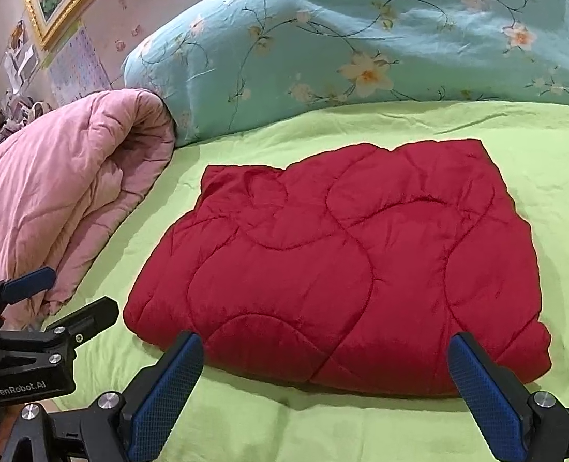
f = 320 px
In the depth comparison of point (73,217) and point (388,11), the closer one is point (388,11).
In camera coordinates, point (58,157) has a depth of 60 cm.
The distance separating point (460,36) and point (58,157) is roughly 89 cm.
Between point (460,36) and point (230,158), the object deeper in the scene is point (230,158).
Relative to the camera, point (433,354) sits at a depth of 21 cm.
